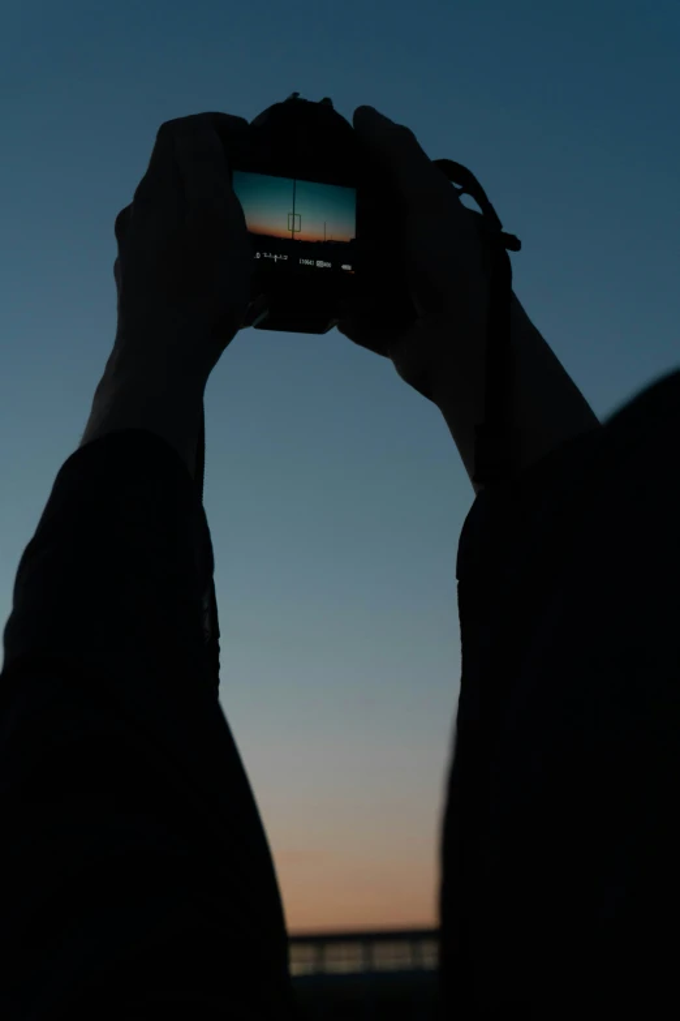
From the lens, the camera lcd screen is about 0.746 metres away.
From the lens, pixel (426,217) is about 0.752 metres away.
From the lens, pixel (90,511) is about 0.458 metres away.
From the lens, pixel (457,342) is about 0.726 metres away.
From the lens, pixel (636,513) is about 0.389 metres away.
